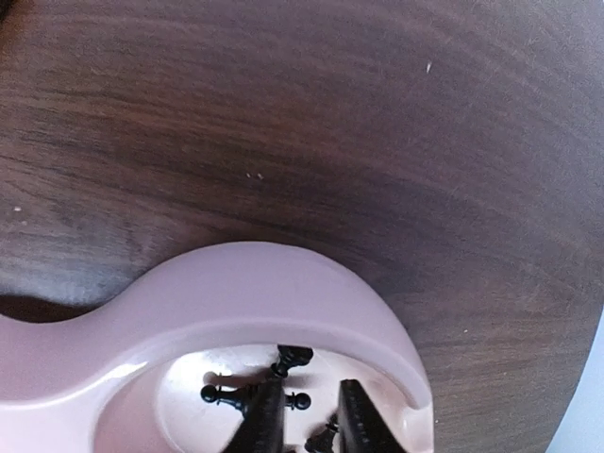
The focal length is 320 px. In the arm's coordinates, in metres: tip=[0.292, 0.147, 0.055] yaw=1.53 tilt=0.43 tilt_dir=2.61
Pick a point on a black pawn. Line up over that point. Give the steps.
Black pawn: at (322, 443)
Going straight down, the gripper lands at: (295, 356)
Offset right in the picture ≈ 0.012 m
Offset up in the picture ≈ -0.055 m
Picture right, in the arm's axes = (cos(yaw), sin(yaw)) = (cos(1.53), sin(1.53)) = (0.041, 0.999)
Picture up, in the arm's axes = (-sin(yaw), cos(yaw)) = (-0.999, 0.041)
Move = offset right · picture right + offset up · picture up = 0.012 · (0.041, 0.999) + (-0.055) · (-0.999, 0.041) = (0.055, 0.010) m
New position = tip + move = (0.292, 0.147) + (0.055, 0.010) = (0.347, 0.157) m
Distance to move = √(0.055² + 0.010²) = 0.056 m
Lined up before the move (within 0.02 m)? 0.056 ≥ 0.02, so no
